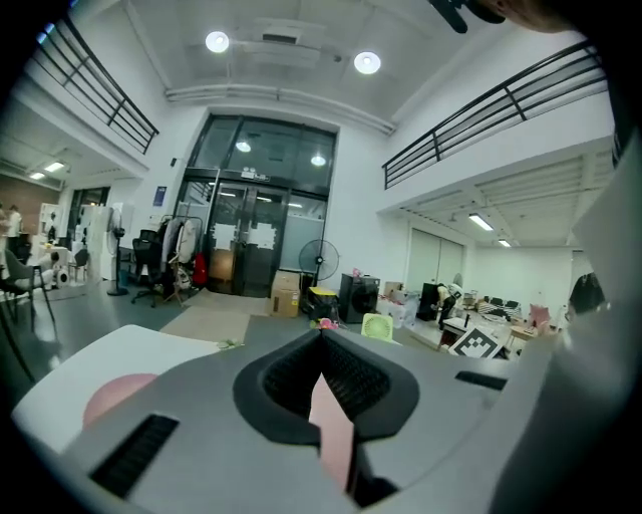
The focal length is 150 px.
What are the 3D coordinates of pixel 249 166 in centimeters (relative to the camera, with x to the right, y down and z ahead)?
(-180.5, -225.7, 333.0)

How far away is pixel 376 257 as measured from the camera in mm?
3821

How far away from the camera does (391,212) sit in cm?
392.9

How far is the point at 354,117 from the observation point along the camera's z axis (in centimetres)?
337.2

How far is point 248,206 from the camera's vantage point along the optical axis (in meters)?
3.305

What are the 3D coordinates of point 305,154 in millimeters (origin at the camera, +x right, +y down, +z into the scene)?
(-411, -2738, 3669)

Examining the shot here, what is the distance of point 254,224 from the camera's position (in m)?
3.354

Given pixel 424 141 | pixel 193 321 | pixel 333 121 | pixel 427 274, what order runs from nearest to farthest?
pixel 193 321 < pixel 424 141 < pixel 333 121 < pixel 427 274

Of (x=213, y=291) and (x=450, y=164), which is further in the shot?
(x=213, y=291)

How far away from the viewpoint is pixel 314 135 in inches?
146.32

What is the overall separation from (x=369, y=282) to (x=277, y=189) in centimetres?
299.6

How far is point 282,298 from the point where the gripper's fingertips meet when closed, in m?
2.705

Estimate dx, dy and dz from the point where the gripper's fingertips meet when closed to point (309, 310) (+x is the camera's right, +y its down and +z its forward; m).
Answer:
(-0.225, 1.020, 2.725)

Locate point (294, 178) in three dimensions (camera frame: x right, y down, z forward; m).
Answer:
(-0.668, -1.965, 3.609)

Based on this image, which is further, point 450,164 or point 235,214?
point 235,214

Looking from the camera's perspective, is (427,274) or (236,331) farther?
(427,274)

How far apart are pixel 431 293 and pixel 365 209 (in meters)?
3.174

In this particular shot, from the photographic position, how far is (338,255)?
3.496 m

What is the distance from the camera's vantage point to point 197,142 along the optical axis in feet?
9.363

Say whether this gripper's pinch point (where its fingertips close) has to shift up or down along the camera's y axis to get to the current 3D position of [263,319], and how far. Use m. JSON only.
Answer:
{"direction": "down", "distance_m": 1.045}

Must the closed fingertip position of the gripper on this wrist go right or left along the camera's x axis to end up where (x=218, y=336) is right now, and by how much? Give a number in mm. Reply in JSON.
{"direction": "left", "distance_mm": 1330}

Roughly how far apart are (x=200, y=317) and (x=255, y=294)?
4.969ft

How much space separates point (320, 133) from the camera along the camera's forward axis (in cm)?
375.7

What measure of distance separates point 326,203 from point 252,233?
197.5 cm

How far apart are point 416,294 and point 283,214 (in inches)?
157.24

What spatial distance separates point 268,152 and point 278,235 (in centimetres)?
227.4

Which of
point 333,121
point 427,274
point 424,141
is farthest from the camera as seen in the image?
point 427,274
